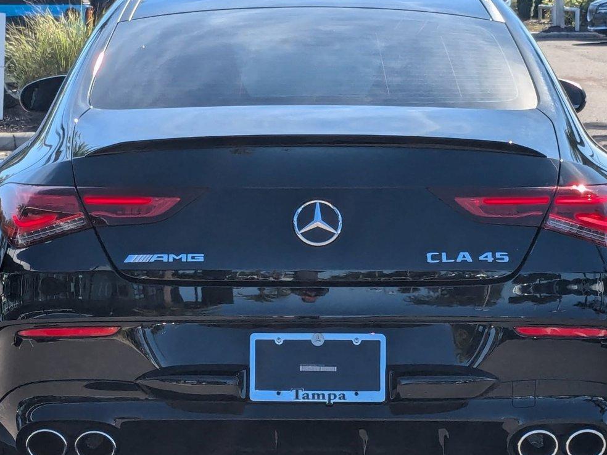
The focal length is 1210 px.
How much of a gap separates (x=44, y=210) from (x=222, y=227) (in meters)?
0.46

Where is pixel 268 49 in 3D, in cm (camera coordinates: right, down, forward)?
(-11, -55, 376)

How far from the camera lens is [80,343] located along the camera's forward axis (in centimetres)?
301

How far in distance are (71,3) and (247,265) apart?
1317cm

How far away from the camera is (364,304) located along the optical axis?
2944 millimetres

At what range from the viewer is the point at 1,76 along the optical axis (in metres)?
12.7

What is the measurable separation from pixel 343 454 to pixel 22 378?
88 cm

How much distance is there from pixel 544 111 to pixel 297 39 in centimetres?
87

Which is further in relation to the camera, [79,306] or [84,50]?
[84,50]

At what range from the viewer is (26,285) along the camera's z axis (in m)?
3.02

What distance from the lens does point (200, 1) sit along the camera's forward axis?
4194 mm

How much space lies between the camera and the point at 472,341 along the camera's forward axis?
2964 mm

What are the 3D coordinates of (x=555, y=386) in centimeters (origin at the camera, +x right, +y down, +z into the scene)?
(63, 40, 301)

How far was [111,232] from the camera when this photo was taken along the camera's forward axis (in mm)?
2989

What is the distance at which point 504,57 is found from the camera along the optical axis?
3.76 meters

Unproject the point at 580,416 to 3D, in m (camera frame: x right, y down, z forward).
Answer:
(0.70, 0.48, 3.03)

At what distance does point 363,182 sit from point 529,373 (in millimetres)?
627

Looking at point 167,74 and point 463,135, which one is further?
point 167,74

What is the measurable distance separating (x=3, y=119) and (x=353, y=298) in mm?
10664

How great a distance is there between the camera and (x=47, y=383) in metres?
3.05

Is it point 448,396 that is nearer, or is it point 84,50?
point 448,396
